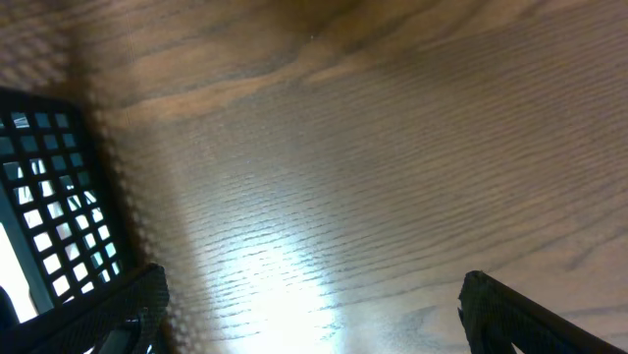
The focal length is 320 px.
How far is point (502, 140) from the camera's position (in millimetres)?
213

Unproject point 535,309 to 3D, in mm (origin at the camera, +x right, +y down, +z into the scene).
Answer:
(50, 30, 70)

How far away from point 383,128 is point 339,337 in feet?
0.524

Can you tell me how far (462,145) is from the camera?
21.4 centimetres

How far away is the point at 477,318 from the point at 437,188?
0.469ft

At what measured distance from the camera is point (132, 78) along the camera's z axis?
0.685ft

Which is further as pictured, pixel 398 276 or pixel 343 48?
pixel 398 276

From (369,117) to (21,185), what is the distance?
191 millimetres

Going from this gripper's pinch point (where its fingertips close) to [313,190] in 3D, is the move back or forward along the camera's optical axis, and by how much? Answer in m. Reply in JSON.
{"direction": "forward", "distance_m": 0.126}

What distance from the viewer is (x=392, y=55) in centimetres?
20.4

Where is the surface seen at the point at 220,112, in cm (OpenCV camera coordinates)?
(-6.1, -4.2, 21.2)

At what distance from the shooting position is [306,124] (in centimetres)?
21.3

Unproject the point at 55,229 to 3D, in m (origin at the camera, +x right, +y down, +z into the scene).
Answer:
(-0.133, 0.028, 0.164)

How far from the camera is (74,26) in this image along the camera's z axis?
8.00 inches

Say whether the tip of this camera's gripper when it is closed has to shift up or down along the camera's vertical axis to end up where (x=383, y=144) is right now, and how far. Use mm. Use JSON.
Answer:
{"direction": "up", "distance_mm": 56}

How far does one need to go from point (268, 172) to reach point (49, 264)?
0.127 m

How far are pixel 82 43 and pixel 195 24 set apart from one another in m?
0.076

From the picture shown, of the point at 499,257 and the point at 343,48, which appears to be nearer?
the point at 343,48

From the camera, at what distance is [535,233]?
0.225 m

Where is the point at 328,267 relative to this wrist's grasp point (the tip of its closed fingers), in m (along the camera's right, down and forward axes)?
(0.013, 0.032, 0.137)

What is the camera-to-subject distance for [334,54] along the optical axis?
0.671 feet

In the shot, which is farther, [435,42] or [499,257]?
[499,257]

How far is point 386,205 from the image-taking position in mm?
222

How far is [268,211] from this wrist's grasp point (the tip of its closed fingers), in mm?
133

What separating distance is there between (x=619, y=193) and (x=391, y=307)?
177mm
